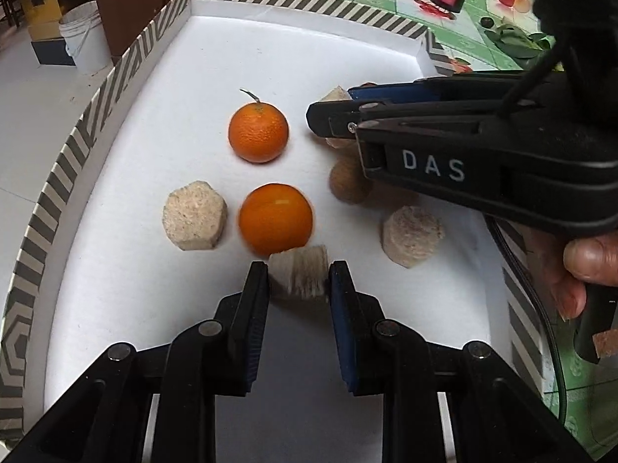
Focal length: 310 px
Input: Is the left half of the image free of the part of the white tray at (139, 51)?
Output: no
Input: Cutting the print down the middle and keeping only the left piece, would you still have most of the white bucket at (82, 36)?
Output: yes
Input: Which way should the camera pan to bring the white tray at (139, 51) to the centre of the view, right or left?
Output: left
